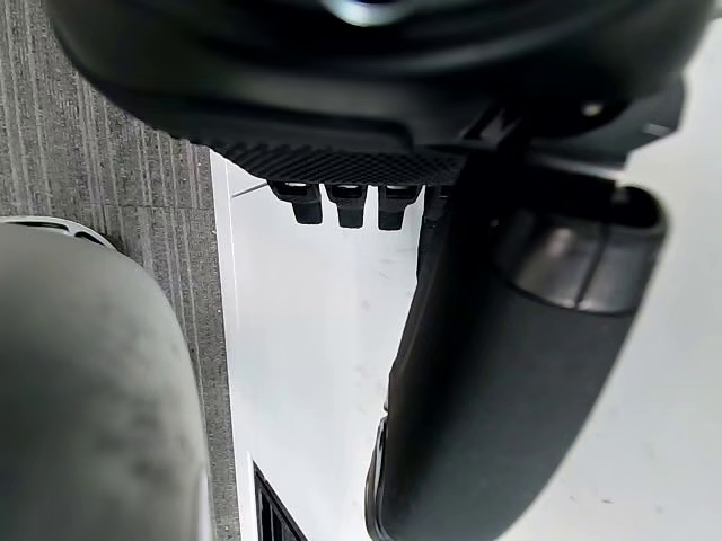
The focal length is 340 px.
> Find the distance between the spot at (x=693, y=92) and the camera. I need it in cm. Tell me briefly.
Looks like 9.8 centimeters.
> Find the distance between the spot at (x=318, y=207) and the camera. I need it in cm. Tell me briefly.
Looks like 15.4 centimeters.
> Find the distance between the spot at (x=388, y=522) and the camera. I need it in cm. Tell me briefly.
Looks like 6.4 centimeters.
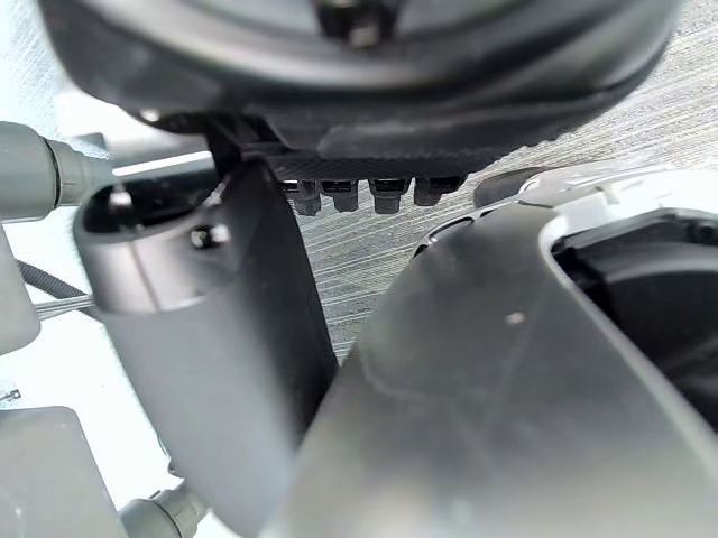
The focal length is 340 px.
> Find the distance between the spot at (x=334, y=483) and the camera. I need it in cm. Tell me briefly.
Looks like 5.3 centimeters.
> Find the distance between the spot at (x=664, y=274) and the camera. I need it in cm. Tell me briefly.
Looks like 8.5 centimeters.
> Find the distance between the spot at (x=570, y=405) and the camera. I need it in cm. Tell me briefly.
Looks like 5.1 centimeters.
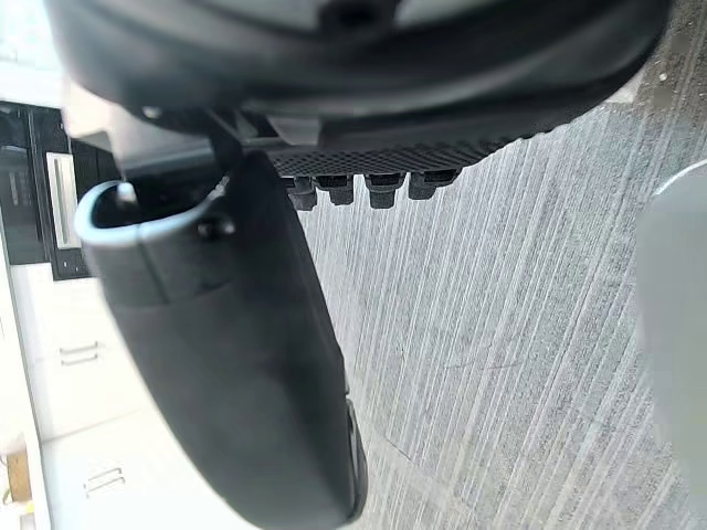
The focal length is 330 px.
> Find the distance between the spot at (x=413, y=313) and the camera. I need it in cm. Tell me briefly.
Looks like 84.7 centimeters.
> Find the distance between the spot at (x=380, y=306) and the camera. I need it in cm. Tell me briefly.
Looks like 93.0 centimeters.
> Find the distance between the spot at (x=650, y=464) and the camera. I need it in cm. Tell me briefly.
Looks like 53.2 centimeters.
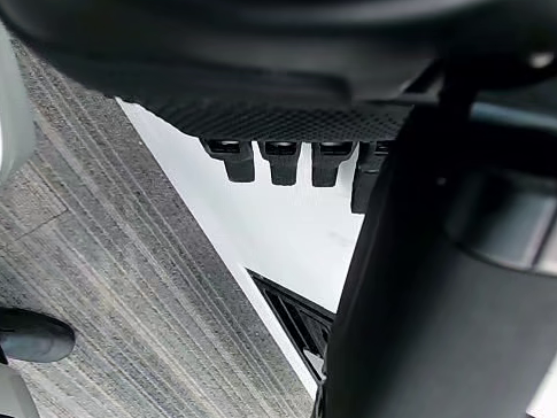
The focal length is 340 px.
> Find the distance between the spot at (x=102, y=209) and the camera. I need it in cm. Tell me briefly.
Looks like 59.8 centimeters.
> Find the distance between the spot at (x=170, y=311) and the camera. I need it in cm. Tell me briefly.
Looks like 67.0 centimeters.
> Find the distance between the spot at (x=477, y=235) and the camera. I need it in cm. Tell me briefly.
Looks like 3.5 centimeters.
